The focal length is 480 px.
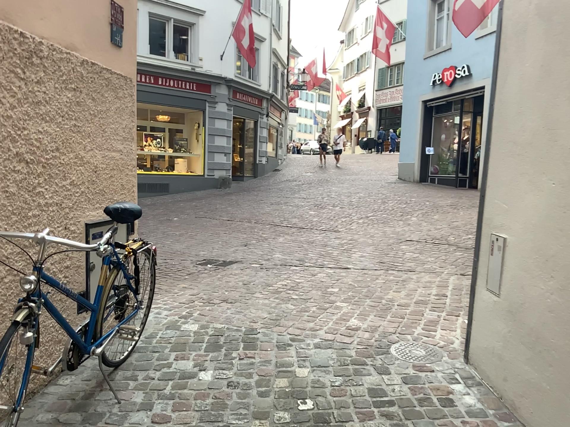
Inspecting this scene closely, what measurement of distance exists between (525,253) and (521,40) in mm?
1052

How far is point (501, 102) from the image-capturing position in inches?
97.6

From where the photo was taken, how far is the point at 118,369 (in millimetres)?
2611

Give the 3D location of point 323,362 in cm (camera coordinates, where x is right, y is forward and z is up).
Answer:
(24, 271, -85)

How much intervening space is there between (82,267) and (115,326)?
1.37ft

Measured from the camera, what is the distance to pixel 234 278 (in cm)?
447

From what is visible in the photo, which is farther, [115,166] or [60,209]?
[115,166]

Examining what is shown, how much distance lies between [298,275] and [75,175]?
8.12 feet

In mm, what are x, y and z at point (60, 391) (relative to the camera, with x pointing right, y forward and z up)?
(-1095, 2371, -885)

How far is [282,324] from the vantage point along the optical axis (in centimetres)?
330

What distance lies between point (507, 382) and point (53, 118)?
2570 millimetres

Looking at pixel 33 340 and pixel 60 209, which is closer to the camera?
pixel 33 340

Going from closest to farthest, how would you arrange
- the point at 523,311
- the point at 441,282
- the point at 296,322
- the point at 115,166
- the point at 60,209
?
1. the point at 523,311
2. the point at 60,209
3. the point at 115,166
4. the point at 296,322
5. the point at 441,282

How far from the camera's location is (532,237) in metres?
2.14

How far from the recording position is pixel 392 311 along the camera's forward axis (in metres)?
3.58

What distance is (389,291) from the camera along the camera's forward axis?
407 cm

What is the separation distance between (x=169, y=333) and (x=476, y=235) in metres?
1.98

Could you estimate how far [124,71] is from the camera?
3.14 meters

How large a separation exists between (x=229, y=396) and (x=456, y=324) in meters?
1.76

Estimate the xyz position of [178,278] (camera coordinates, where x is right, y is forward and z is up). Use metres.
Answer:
(-0.95, 4.41, -0.60)

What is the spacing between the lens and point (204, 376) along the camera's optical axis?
8.35ft

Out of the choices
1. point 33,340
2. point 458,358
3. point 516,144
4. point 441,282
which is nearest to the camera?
point 33,340
